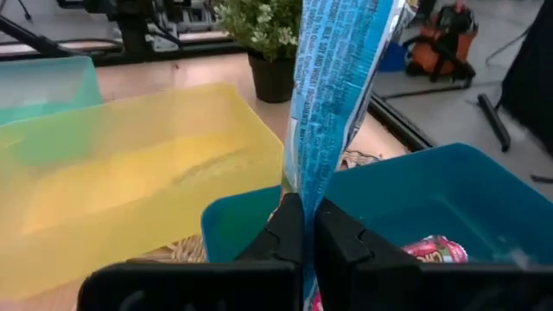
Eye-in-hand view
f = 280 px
(1) Check whether the blue plastic tray at (449, 194) lies at a greater depth than the bar at (333, 95).
Solution: yes
(2) Check whether the point at (517, 114) lies at a greater depth than the point at (146, 100).
Solution: yes
(3) Check whether the point at (480, 83) lies at a greater depth than the point at (35, 183).
Solution: yes
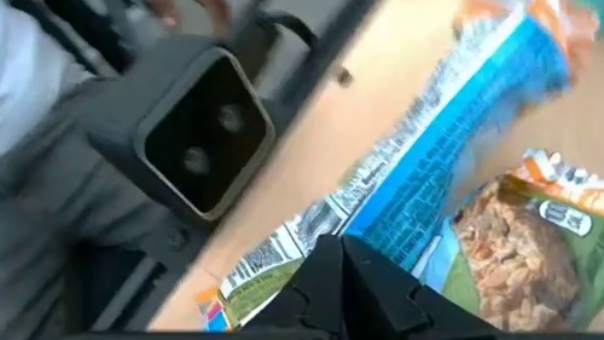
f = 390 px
(4) Check whether the point at (313, 265) lies at a greater depth than the point at (471, 317).
Solution: yes
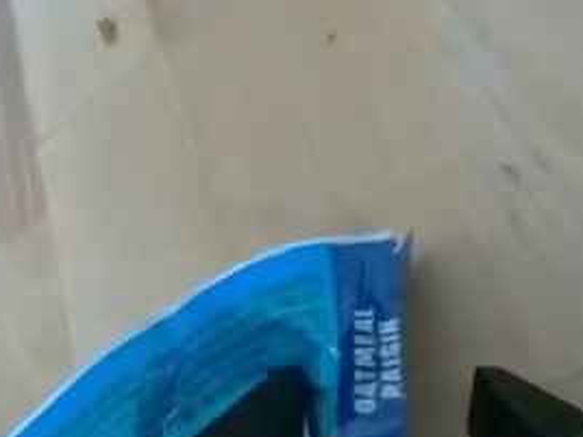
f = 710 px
(5) Check whether the shiny blue-and-white granola bar at (194, 383) lies at a greater depth than the point at (309, 135).
Solution: no
